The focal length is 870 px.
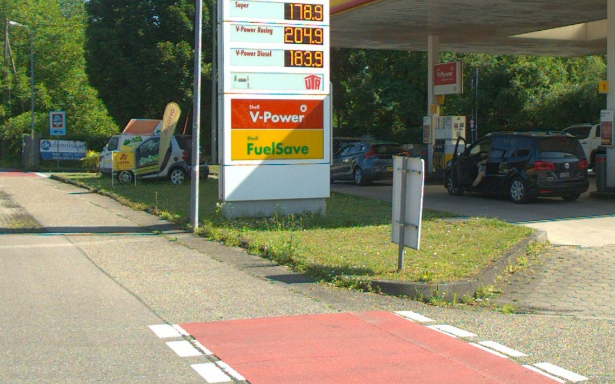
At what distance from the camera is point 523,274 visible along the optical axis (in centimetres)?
1112

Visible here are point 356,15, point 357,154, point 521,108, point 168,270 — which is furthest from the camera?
point 521,108

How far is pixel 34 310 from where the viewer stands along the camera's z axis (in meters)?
8.22

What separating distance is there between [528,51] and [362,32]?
9.92m

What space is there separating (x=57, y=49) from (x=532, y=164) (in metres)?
47.8

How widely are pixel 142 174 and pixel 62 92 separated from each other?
3631cm

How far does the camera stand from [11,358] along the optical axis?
6423 mm

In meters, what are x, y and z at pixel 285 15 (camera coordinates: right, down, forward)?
(-0.40, -3.03, 15.68)

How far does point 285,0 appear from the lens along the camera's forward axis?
1568 cm

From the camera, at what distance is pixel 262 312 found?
814 centimetres

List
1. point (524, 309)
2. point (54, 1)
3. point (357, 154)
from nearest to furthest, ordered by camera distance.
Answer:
point (524, 309), point (357, 154), point (54, 1)

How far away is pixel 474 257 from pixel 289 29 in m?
6.20

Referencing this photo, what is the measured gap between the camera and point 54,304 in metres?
8.49

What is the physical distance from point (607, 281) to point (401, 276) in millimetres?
2719

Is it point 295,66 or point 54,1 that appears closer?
point 295,66

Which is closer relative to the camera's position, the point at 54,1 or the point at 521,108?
the point at 521,108

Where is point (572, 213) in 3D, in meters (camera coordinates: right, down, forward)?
(5.51, 0.42, 17.96)

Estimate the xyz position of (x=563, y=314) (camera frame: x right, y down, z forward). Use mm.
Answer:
(2696, 1225, 9125)

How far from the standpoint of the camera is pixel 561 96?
134ft

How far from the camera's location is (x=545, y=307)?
9427 millimetres

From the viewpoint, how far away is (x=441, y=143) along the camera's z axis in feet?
94.8

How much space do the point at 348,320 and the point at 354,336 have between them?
0.69m

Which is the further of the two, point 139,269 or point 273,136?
point 273,136
